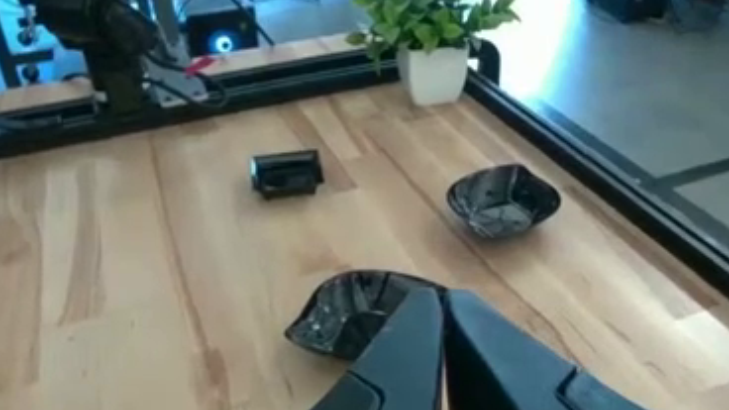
A string stretched from pixel x=486, y=329 to pixel x=456, y=111 would measure 0.629 meters.
Measured from the camera, pixel x=486, y=329 is 0.087 meters away.
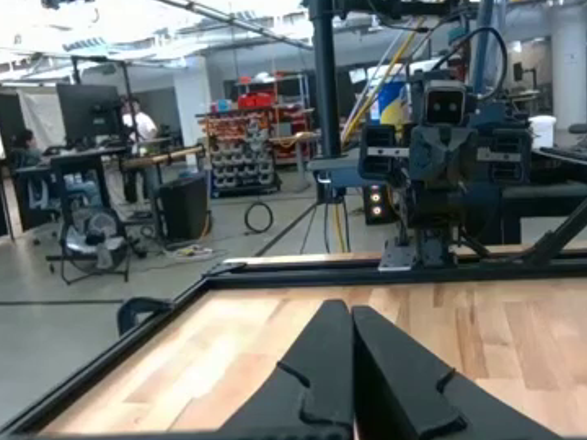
A string stretched from pixel x=105, y=168 to pixel x=383, y=134 would measure 4.233 meters.
Measured from the camera, pixel x=240, y=83 is 5.093 meters away.
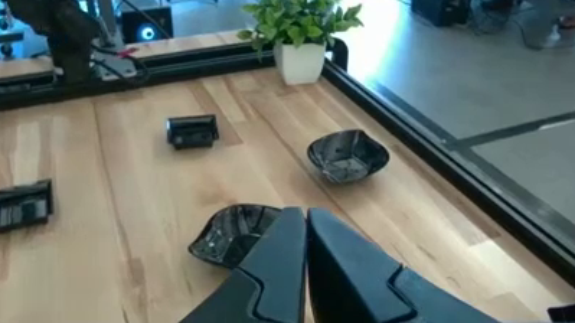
A string stretched from pixel x=300, y=100 to pixel x=84, y=290 would measure 0.398 meters.
Measured from the camera, pixel x=159, y=77 is 0.709 meters away.
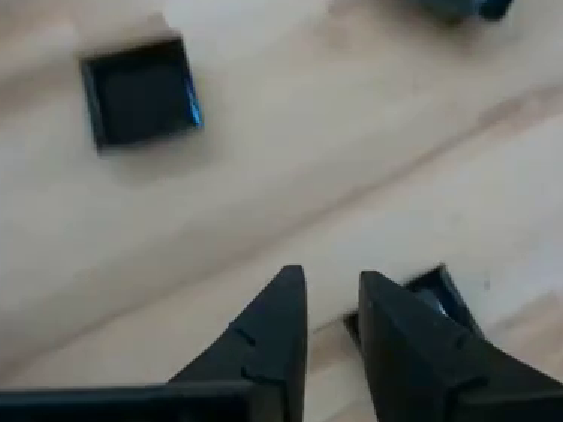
A string stretched from pixel x=485, y=349 to pixel x=503, y=208 would measure 0.234 meters.
Measured from the camera, pixel x=409, y=329 is 0.076 meters away.
